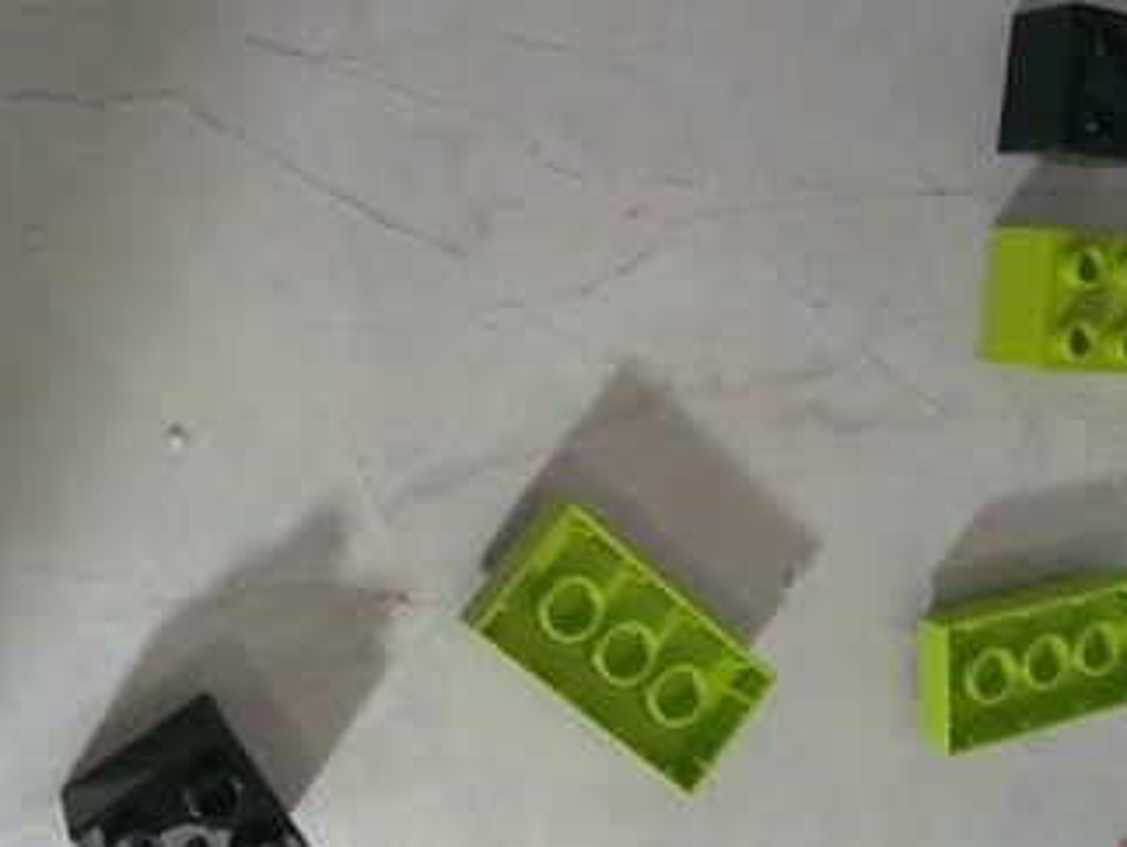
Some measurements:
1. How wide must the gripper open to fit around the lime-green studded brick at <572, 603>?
31 millimetres.
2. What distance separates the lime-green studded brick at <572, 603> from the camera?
273 millimetres.
